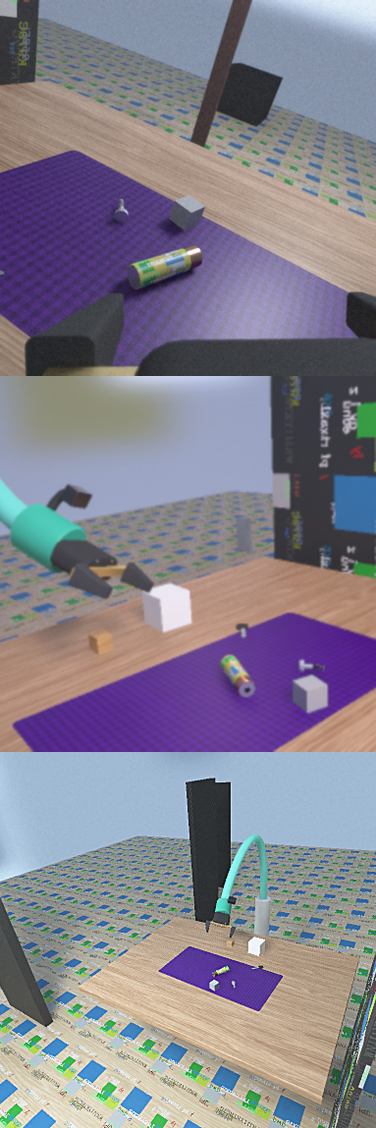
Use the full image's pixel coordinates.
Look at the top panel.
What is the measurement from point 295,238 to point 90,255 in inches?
10.15

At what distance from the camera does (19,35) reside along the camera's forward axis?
2.107 feet

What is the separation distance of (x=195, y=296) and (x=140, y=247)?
0.073 m

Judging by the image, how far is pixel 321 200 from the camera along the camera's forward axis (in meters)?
0.547

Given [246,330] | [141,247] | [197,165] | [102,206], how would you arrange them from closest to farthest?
[246,330], [141,247], [102,206], [197,165]

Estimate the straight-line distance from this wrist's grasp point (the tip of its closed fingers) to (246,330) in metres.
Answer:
0.153

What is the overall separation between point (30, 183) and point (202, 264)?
0.690ft

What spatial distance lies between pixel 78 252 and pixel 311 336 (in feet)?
0.716

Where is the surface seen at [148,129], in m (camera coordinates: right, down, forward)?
(-0.073, -0.110, 0.609)

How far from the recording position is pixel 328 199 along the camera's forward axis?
2.154 metres

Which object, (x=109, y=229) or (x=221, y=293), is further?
(x=109, y=229)

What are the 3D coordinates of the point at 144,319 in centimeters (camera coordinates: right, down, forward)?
(-3.4, 10.2, 25.2)

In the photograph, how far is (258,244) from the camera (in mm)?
383

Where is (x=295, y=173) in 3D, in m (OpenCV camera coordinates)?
(0.795, -0.112, 2.415)

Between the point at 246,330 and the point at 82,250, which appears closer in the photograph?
the point at 246,330

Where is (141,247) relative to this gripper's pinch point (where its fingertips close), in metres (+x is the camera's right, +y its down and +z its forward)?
(-0.066, 0.008, 0.185)

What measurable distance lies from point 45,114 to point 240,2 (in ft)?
4.349

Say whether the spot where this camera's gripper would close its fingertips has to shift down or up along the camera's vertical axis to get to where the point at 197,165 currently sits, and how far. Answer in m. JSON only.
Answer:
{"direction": "up", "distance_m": 0.088}

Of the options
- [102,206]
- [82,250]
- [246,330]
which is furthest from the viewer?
[102,206]

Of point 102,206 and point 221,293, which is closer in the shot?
point 221,293

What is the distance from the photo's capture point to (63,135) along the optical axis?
1.602 feet

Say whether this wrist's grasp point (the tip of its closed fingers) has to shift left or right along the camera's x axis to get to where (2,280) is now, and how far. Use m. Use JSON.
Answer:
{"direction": "left", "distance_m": 0.161}

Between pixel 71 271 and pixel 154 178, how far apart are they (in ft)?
0.664

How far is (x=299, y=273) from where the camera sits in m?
0.356

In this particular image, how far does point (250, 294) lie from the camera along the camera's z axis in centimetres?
30.8

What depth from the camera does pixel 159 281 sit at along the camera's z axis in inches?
11.41

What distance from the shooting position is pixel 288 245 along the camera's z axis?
0.400 meters
